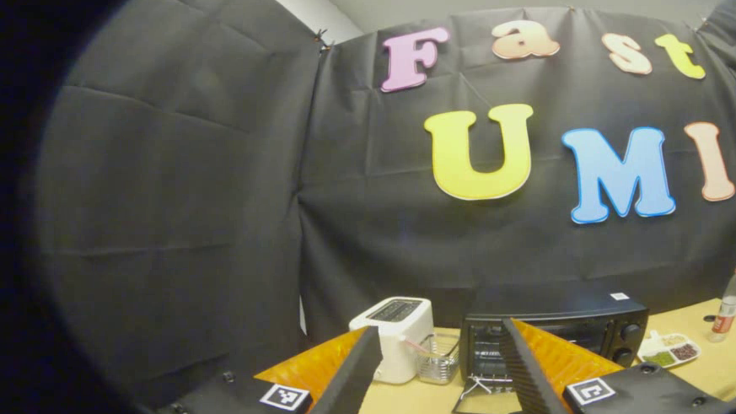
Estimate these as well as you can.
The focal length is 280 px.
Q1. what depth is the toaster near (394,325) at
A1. 48.1 cm.

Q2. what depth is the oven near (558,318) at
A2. 32.4 cm.

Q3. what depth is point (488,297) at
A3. 49.9 cm.

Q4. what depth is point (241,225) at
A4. 75.9 cm.

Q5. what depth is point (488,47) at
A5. 82.1 cm.

